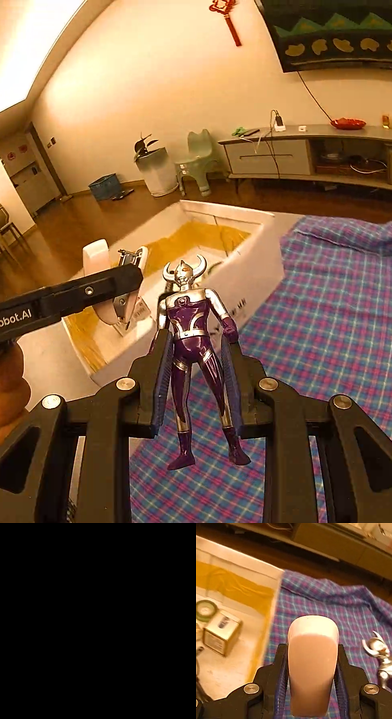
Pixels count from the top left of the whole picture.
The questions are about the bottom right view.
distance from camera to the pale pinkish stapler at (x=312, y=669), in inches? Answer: approximately 4 in
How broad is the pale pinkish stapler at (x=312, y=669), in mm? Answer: approximately 24 mm
